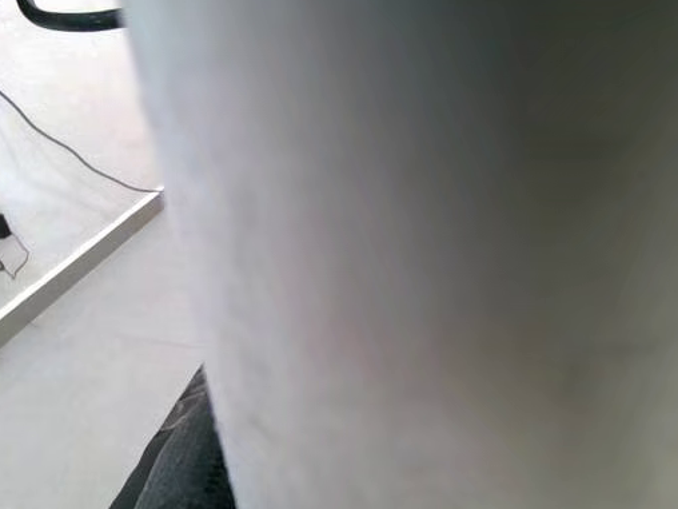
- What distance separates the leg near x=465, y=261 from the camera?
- Around 4.5 centimetres.
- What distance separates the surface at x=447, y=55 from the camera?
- Around 4.0 centimetres.
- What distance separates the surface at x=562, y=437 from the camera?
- Around 5.1 centimetres.
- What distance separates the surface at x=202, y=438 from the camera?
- Around 6.6 centimetres.
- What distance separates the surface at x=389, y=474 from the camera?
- Around 5.6 centimetres.
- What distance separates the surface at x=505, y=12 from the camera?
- Around 3.9 centimetres.
